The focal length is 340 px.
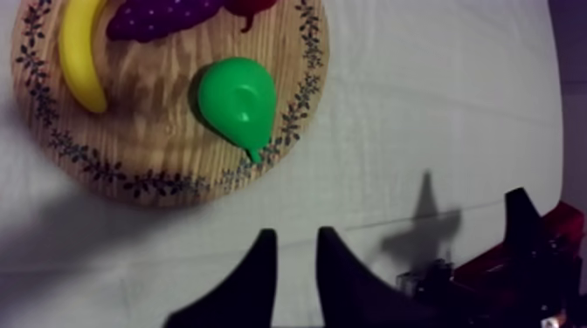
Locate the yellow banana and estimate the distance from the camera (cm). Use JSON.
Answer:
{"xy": [80, 57], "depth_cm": 22.7}

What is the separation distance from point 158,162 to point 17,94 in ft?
0.508

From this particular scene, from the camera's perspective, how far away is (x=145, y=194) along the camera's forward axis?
0.946ft

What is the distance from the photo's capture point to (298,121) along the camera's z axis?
1.148ft

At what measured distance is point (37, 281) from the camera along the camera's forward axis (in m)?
0.248

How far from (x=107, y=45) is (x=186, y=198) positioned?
16.5cm

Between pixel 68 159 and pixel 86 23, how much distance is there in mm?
120

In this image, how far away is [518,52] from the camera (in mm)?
620

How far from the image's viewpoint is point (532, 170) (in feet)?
2.186

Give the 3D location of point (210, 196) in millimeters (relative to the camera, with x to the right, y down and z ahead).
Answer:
(-78, 28, 315)

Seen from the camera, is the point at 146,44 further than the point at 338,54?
No

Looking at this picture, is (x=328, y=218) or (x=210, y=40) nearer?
(x=210, y=40)

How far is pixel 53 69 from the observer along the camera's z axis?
23.9 cm

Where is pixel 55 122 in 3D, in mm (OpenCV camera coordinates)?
(-212, -40, 245)

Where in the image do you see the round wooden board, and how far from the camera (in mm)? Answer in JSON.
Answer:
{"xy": [157, 131], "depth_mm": 296}

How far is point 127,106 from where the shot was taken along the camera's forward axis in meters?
0.282

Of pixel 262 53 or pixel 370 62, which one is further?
pixel 370 62

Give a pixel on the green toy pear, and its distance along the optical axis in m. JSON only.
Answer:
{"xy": [234, 98], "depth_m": 0.267}

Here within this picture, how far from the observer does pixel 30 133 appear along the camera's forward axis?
23.2cm

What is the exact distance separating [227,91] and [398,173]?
273mm
